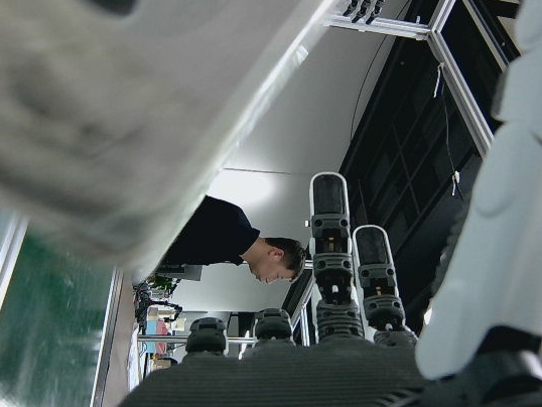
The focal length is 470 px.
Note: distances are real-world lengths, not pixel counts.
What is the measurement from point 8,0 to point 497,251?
16.4 centimetres

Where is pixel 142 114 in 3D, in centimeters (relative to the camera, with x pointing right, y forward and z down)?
(-4.4, 16.2, -3.0)

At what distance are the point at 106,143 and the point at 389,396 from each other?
12.7 cm

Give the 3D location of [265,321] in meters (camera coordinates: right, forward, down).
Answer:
(-0.002, 0.188, 0.048)

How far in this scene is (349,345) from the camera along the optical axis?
9.5 centimetres

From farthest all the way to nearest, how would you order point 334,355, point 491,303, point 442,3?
point 442,3 → point 334,355 → point 491,303

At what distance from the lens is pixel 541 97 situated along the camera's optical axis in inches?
2.70

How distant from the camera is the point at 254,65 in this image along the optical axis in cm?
16.0

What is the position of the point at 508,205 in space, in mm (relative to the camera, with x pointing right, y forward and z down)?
(36, 69, 0)

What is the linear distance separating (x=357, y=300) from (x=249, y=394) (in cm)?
13.0

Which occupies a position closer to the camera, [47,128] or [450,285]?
[450,285]

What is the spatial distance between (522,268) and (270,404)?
0.148 ft

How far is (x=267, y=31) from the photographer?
16.0cm

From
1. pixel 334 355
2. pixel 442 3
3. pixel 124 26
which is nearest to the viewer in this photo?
pixel 334 355

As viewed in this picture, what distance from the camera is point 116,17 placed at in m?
0.156

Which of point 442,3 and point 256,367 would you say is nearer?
point 256,367

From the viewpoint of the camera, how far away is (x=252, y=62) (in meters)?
0.160

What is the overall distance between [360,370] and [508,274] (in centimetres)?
3.3

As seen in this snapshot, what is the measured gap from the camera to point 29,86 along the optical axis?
159 mm

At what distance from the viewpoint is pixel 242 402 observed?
0.255 feet

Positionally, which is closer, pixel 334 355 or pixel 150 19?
pixel 334 355

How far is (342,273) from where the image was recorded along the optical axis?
7.82 inches
